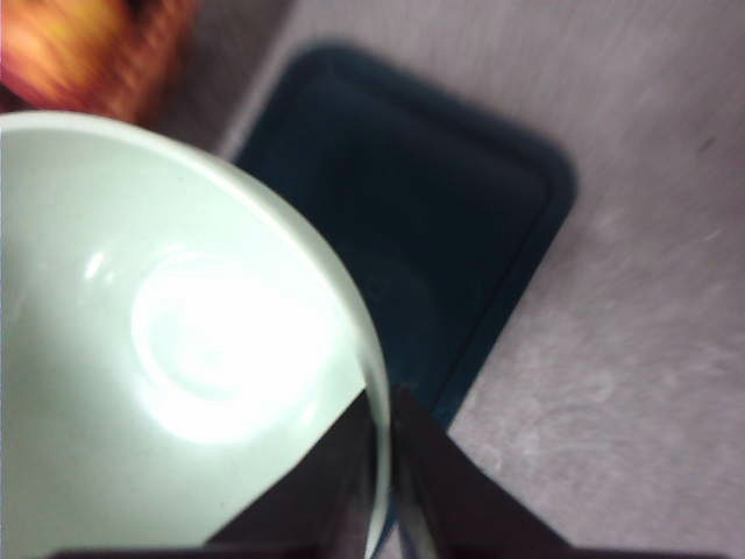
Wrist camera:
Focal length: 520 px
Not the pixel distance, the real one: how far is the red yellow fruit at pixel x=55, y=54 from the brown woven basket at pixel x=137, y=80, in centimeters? 3.5 centimetres.
